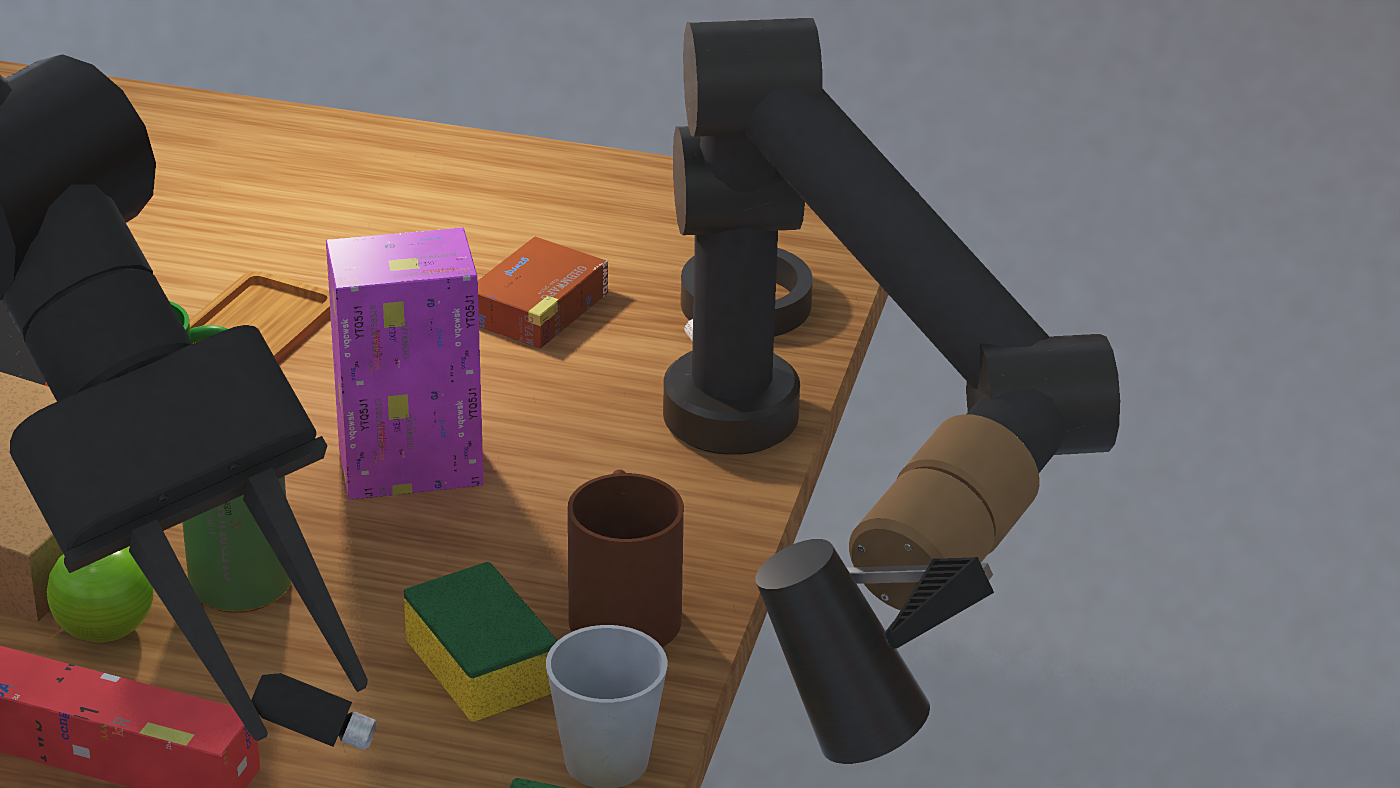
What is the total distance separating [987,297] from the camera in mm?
1733

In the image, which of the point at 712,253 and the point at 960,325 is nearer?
the point at 960,325

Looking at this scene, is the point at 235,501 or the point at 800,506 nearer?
the point at 235,501

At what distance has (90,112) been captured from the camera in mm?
1268

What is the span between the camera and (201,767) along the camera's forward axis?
64.56 inches

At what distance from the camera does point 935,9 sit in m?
4.64

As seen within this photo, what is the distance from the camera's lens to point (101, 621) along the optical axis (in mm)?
1750

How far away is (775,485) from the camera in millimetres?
1936

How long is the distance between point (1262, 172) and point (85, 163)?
10.363 ft

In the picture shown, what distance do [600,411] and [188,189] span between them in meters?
0.45

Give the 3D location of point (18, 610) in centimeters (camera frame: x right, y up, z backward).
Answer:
(-43.2, -13.7, -180.0)

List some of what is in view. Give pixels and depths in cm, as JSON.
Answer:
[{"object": "cup", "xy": [606, 701], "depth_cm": 162.9}, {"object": "sponge", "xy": [479, 640], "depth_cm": 172.7}]

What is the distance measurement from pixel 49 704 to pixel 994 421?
0.58m

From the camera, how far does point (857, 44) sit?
4.53 meters

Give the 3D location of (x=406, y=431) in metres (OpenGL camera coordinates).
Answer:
(-0.195, -0.025, -1.891)

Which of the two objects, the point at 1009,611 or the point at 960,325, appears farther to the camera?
the point at 1009,611

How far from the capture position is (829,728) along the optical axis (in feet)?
5.17

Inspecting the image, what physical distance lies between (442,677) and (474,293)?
0.846ft
